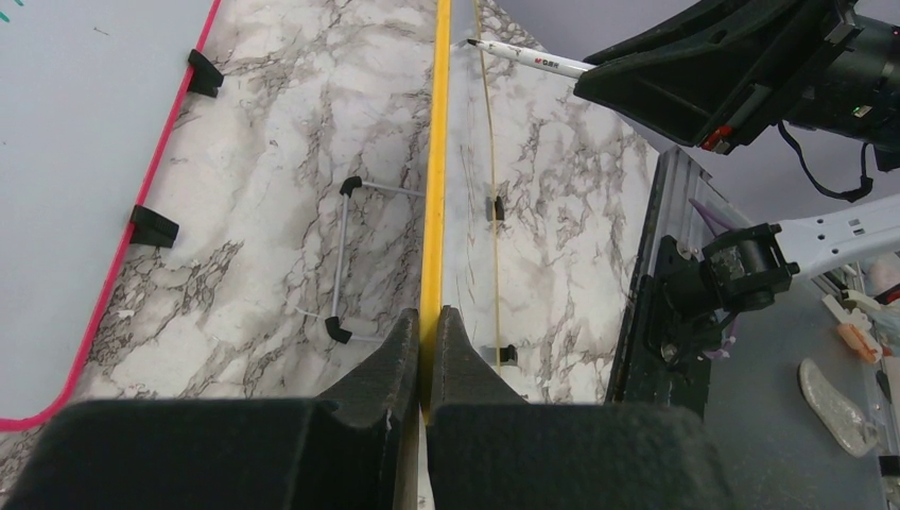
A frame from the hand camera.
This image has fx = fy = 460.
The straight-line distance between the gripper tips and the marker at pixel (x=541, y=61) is 0.21 m.
